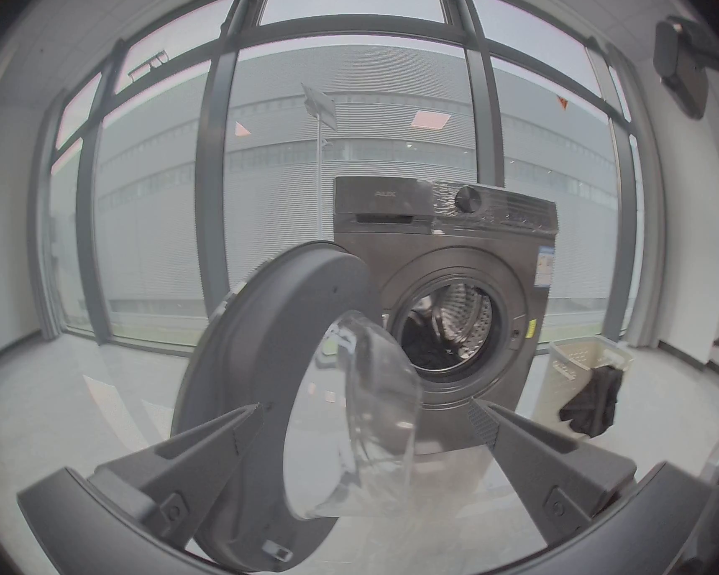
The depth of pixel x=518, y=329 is 51.3 centimeters.
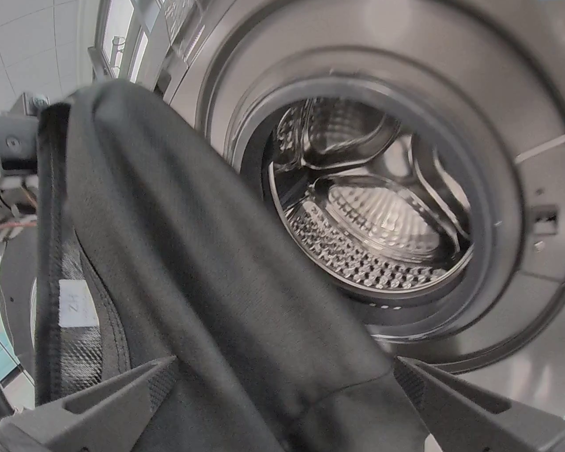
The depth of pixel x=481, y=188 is 12.7 centimeters.
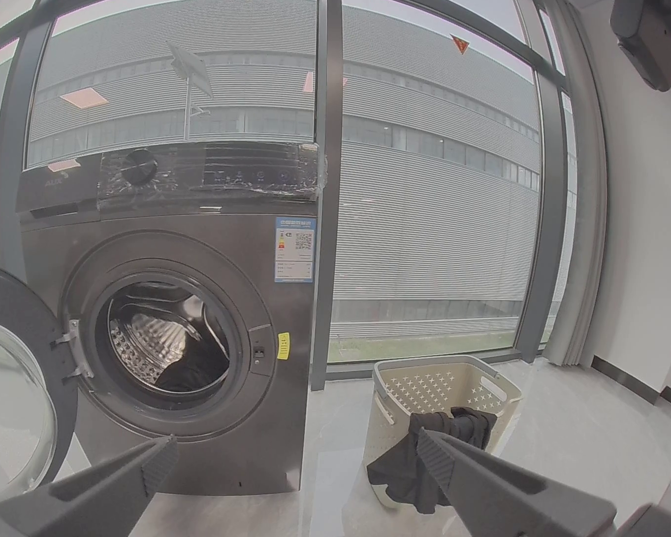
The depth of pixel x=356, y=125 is 107.5 centimeters.
